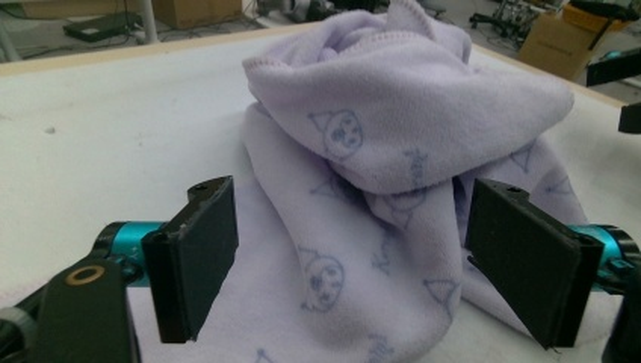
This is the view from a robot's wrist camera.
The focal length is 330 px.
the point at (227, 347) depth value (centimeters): 13.3
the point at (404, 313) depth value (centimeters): 13.2
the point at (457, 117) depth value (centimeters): 13.1
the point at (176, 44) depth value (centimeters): 35.9
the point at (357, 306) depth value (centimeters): 13.1
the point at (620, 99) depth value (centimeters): 227.2
